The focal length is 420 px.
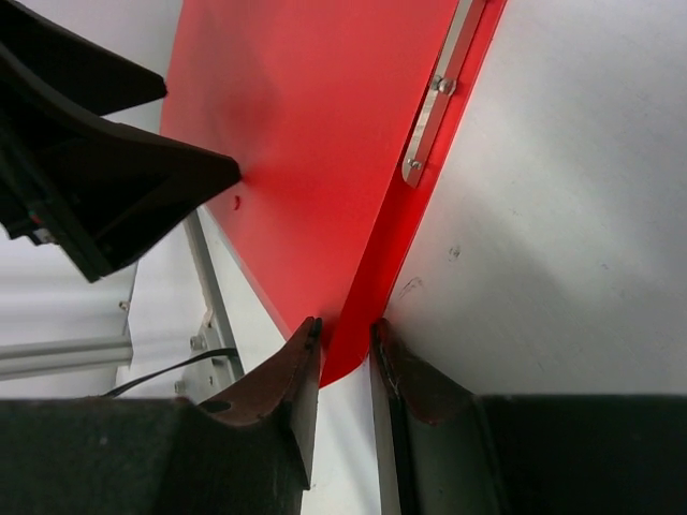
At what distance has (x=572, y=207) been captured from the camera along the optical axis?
0.095 metres

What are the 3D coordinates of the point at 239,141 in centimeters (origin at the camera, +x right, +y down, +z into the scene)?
(-5.8, -6.3, 22.3)

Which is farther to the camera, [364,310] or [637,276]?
[364,310]

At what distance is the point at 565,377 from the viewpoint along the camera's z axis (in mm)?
97

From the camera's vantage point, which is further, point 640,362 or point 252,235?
point 252,235

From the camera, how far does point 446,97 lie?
120mm

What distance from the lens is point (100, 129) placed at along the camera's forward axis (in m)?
0.146

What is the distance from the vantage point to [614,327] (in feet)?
0.290

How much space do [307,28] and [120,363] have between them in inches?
19.87

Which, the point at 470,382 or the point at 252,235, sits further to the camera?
the point at 252,235

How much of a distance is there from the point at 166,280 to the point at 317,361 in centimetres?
30.4

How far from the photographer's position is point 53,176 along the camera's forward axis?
0.473 ft

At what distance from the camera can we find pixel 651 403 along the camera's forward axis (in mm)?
34

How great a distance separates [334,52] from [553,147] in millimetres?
93

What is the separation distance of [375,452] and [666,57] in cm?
13.9

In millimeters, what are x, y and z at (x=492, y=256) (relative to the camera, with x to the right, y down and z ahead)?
(38, -1, 113)

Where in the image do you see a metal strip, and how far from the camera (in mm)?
[438,91], 119 mm

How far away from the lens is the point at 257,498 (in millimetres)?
67
